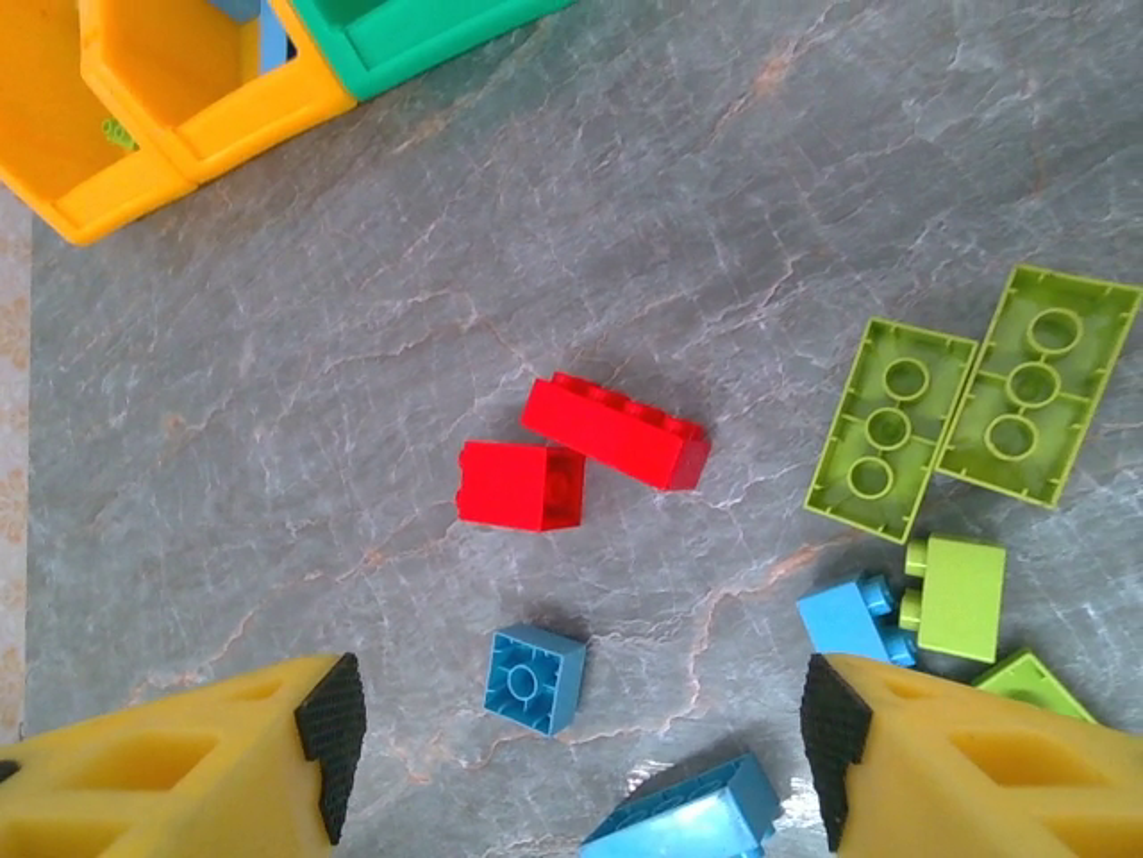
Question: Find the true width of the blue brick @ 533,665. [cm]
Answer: The physical width of the blue brick @ 533,665 comes out to 4 cm.

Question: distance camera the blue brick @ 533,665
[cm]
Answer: From where the picture was taken, the blue brick @ 533,665 is about 27 cm away.

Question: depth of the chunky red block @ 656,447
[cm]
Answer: The depth of the chunky red block @ 656,447 is 24 cm.

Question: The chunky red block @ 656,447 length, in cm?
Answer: The true length of the chunky red block @ 656,447, not its pixel size, is 7 cm.

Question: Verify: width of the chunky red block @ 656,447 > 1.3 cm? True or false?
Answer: true

